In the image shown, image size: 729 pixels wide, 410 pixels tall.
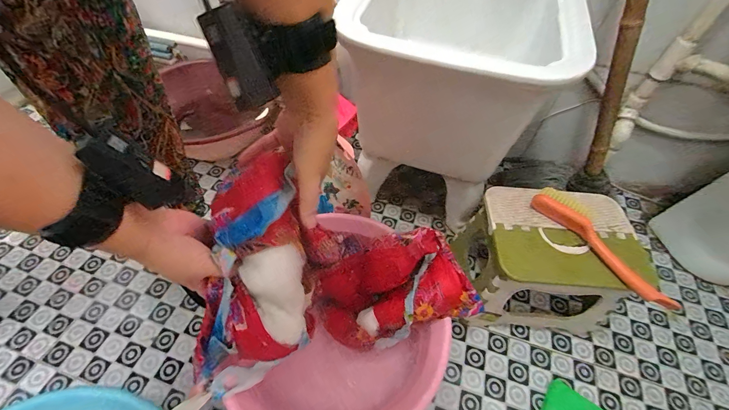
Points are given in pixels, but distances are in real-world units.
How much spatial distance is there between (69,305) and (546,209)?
0.85 m

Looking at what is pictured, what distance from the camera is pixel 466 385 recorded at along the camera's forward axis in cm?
55.3

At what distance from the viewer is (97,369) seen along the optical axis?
53.3 cm

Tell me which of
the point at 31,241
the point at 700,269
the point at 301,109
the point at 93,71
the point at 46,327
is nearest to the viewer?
the point at 301,109

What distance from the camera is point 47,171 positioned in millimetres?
223

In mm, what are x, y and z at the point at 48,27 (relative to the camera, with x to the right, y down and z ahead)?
(-294, -165, 301)

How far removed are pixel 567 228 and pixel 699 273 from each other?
0.50 meters

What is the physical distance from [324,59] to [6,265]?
0.79m

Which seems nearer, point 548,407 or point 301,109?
point 301,109

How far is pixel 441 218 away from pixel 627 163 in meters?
0.55

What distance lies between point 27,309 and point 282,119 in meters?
0.64

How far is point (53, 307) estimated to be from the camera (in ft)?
1.92

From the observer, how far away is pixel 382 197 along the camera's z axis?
78.1cm

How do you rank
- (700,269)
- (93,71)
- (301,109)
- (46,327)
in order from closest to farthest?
(301,109) < (93,71) < (46,327) < (700,269)

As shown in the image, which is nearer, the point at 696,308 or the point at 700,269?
the point at 696,308

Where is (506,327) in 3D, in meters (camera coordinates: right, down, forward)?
(0.270, 0.233, 0.614)

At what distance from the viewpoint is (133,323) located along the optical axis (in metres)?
0.58

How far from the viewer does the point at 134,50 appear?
35.2 centimetres

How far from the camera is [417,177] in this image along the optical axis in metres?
0.78

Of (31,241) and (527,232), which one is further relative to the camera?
(31,241)

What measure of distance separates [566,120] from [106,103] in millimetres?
864

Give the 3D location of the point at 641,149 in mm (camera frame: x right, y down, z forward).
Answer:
(698, -141, 815)

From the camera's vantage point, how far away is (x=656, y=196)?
83.8 centimetres
